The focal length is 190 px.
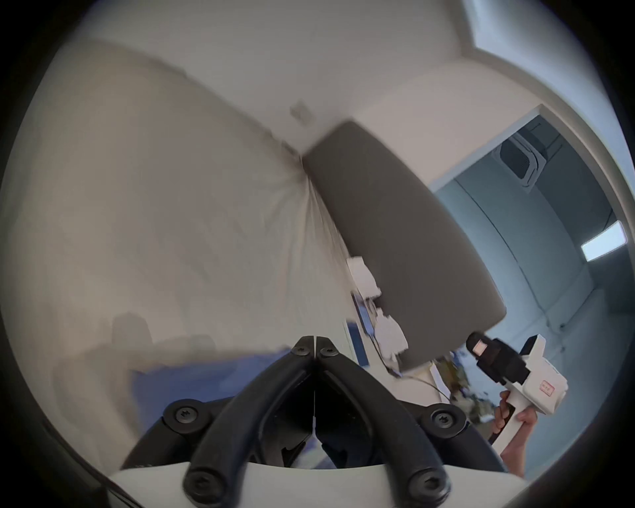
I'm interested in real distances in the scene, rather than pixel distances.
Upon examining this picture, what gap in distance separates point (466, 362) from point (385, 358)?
4111mm

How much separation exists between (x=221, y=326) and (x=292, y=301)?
18.4 cm

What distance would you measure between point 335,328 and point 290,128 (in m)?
1.29

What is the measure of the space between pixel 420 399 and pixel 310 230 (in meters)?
0.86

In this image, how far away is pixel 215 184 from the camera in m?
0.39

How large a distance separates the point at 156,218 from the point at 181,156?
0.701 ft

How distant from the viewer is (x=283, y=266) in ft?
1.48

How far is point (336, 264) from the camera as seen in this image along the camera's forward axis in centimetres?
72.7

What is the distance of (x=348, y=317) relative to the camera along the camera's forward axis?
56.3 cm

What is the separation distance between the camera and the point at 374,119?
1073 mm

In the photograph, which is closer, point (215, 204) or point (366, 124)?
point (215, 204)

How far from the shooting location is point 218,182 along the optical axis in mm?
406

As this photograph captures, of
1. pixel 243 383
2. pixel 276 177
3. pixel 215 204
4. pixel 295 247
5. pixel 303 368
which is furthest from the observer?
pixel 276 177

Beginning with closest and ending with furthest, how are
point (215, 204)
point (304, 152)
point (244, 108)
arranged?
point (215, 204) → point (244, 108) → point (304, 152)

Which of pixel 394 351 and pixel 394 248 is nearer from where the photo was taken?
pixel 394 351

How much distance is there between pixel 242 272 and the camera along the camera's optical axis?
33.6cm

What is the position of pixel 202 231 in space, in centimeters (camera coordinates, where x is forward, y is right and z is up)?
(30.4, -21.2, 4.4)

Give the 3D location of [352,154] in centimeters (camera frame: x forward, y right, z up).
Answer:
(103.0, 21.2, 61.0)

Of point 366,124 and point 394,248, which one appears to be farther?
point 366,124

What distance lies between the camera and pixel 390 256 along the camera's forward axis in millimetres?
781

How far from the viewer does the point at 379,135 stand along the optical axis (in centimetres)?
102.2

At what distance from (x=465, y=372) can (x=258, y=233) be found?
4.53 m

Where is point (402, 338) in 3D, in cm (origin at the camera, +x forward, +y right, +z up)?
(63.5, 32.9, -32.4)
